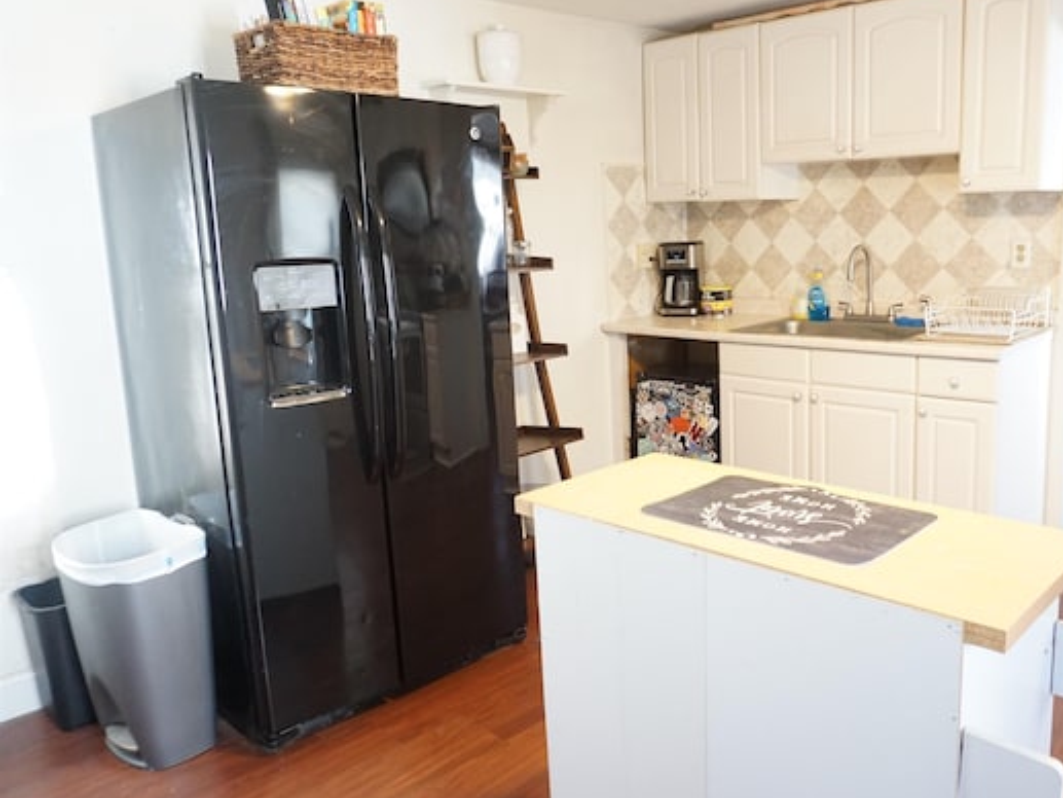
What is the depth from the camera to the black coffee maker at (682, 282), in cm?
424.2
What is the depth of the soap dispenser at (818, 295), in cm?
402.0
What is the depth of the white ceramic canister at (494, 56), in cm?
340.2
